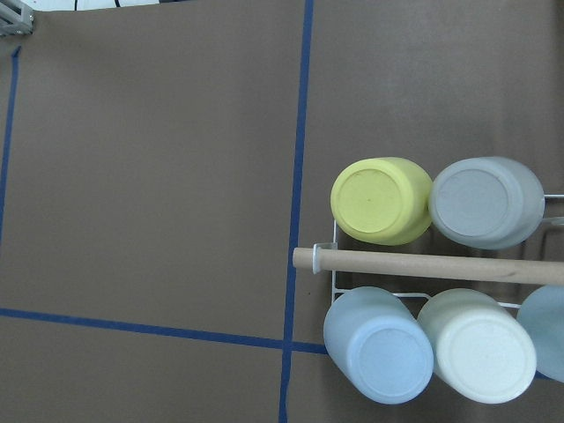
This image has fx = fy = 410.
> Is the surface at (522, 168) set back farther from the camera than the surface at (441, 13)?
no
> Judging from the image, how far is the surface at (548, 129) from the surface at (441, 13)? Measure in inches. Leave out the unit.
6.4
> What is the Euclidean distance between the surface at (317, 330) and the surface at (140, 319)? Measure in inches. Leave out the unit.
8.2
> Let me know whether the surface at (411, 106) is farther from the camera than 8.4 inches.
yes
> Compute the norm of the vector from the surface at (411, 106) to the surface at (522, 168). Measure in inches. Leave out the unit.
7.0
